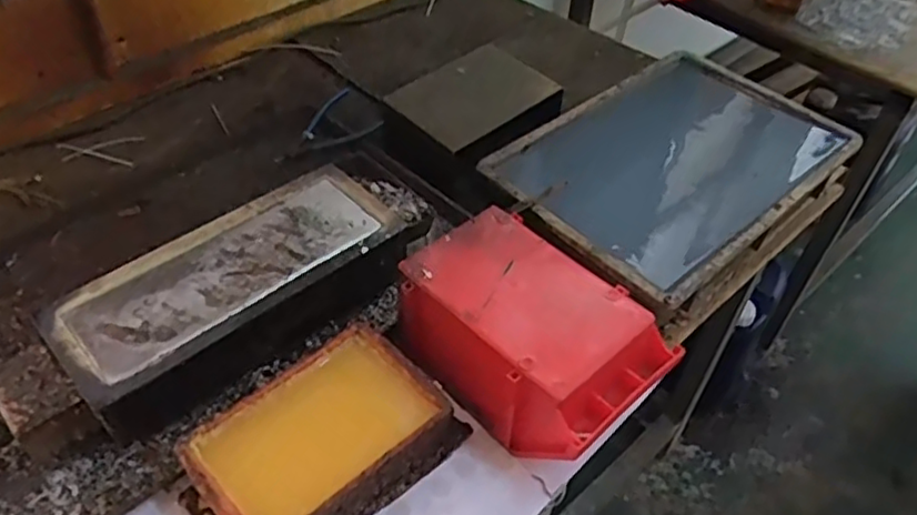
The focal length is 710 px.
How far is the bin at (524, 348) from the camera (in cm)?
67.6
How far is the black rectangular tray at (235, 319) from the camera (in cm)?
74.1
